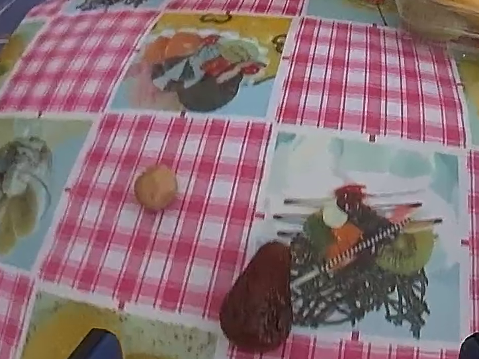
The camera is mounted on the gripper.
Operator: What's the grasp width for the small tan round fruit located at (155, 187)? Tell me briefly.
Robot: About 27 mm.
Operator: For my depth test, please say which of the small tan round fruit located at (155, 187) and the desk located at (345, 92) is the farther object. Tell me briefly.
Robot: Looks like the desk.
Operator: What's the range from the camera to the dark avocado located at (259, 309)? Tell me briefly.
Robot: Around 176 mm.
